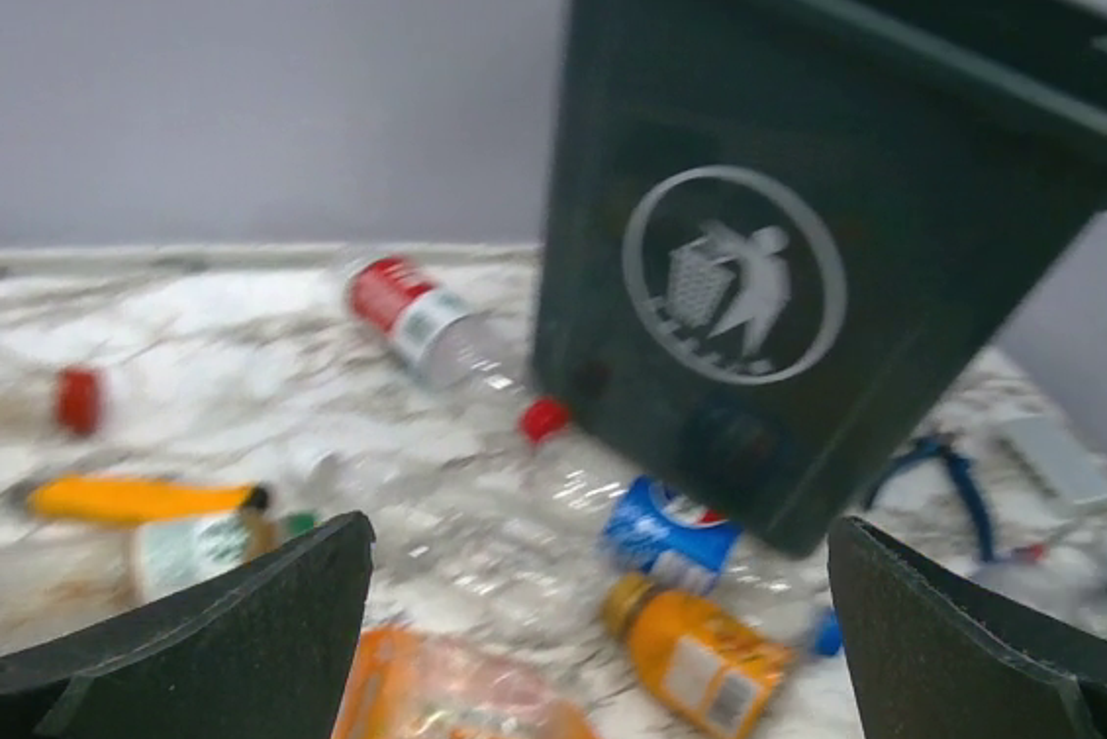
Input: How wide does the orange bottle at (x=708, y=663) measure? Report lengths in centimetres. Digits only.
Output: 6.4
Input: The orange bottle at (x=708, y=663) length? Report lengths in centimetres. Digits only.
Output: 11.1
Input: What's the distance between the orange bottle at (x=708, y=663) and the dark green bin at (x=825, y=167)? Report lengths in centimetres. Digits only.
Output: 26.3
